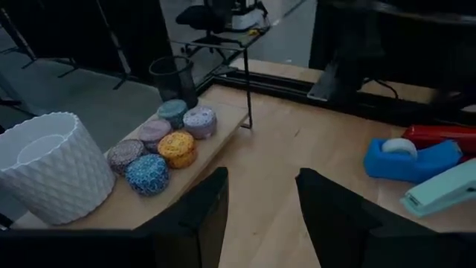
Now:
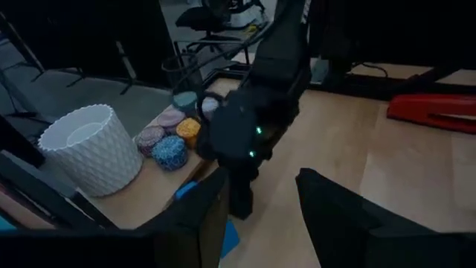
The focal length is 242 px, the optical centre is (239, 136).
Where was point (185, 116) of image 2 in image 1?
[171, 129]
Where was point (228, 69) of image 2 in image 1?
[225, 76]
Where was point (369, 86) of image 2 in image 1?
[380, 108]
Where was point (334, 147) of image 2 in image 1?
[340, 178]
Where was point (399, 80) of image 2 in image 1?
[412, 103]
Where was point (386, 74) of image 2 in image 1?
[396, 94]
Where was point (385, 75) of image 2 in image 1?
[395, 96]
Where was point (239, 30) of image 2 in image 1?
[239, 33]
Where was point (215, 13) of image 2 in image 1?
[217, 13]
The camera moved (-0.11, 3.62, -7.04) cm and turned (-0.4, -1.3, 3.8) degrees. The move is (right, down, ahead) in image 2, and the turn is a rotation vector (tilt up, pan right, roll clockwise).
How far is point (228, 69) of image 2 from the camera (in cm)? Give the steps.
Same point in image 1: (225, 76)
Lens distortion: small
Without the rotation = (225, 76) rotated by (0.4, 1.3, -3.8) degrees = (226, 75)
Disparity in y = 75 - 69 = 6 px, too small to triangulate
Estimated depth ≈ 77.8 cm
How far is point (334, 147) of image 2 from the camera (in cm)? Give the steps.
Same point in image 1: (340, 178)
Lens distortion: small
Without the rotation = (340, 178) rotated by (0.4, 1.3, -3.8) degrees = (349, 170)
Disparity in y = 170 - 147 = 23 px
Pixels from centre = 170 - 136 = 34 px
Depth = (focal length · move down - pixels from centre · move ahead) / disparity = (242 · 3.62 - 34 · (-7.04)) / 23 = (876.04 - (-239.36)) / 23 = 1115.4 / 23 = 48.5 cm
